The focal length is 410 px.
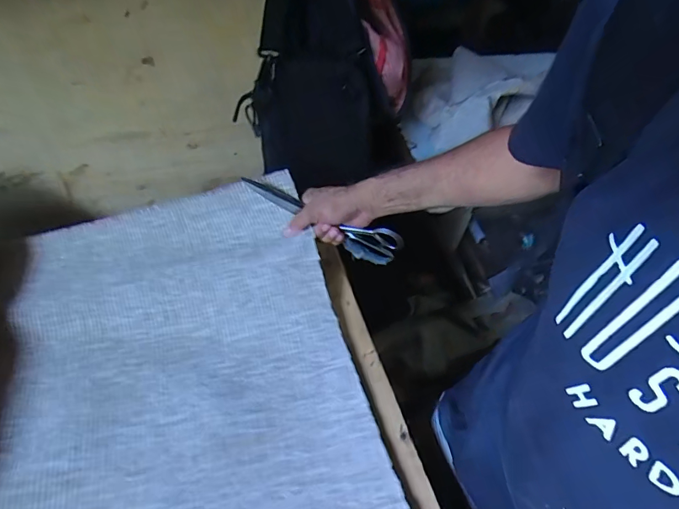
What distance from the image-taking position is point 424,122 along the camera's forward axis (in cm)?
96.0

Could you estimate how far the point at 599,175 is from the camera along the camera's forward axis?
0.235 metres

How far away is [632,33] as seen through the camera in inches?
7.94

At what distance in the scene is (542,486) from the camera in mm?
302

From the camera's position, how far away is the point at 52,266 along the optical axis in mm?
595

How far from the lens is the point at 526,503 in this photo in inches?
13.38

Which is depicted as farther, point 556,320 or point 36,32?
point 36,32

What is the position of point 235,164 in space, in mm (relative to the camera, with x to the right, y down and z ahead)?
(-192, -167, 768)

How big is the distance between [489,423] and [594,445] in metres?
0.164

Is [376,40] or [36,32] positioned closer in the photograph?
[36,32]

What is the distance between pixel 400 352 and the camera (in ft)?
4.043

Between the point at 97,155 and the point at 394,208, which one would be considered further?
the point at 97,155

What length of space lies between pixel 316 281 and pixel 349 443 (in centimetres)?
21.5

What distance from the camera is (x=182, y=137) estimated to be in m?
0.697

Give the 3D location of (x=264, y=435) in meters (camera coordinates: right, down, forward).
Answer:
(-0.088, 0.214, 0.485)

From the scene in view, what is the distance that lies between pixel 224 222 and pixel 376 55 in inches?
14.73

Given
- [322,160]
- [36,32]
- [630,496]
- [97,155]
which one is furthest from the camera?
[322,160]

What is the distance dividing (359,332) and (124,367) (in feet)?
1.022

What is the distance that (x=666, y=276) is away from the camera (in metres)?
0.191

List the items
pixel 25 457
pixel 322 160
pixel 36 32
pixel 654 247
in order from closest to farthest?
pixel 654 247 < pixel 25 457 < pixel 36 32 < pixel 322 160

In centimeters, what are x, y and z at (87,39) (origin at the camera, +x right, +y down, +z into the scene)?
(-32.7, -27.9, 54.7)
